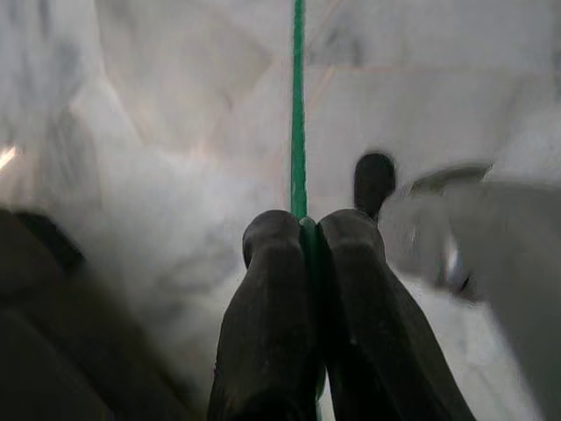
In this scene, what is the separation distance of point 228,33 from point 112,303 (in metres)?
0.630

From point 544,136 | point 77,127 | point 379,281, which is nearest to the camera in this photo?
point 379,281

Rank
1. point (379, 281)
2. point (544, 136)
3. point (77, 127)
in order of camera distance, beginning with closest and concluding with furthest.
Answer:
point (379, 281)
point (544, 136)
point (77, 127)

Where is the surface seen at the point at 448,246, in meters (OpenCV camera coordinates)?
(0.113, 0.026, 0.245)

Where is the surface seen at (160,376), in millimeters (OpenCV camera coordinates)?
(-288, 388, 821)

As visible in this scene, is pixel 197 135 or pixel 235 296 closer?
pixel 235 296

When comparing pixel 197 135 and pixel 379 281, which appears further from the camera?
pixel 197 135

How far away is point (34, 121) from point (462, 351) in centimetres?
94.0

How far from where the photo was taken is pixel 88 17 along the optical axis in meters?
0.673

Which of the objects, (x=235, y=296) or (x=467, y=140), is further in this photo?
(x=467, y=140)

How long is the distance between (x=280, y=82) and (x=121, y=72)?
0.309 meters

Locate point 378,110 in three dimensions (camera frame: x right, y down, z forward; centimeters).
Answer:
(16.1, -17.0, 61.0)

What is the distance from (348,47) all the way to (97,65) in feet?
1.562

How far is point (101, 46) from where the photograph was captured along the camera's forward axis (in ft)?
2.214

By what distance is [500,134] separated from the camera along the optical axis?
1.968 ft

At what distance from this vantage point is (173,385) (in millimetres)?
824

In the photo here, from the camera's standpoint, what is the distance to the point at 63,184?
2.406ft

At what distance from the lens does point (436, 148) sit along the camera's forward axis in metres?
0.612

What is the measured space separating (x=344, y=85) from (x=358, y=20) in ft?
0.362

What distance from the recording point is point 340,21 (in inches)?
24.01

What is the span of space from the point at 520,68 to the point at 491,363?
0.514m

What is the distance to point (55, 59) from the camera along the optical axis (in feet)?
2.264

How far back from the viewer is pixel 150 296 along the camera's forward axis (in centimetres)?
77.2
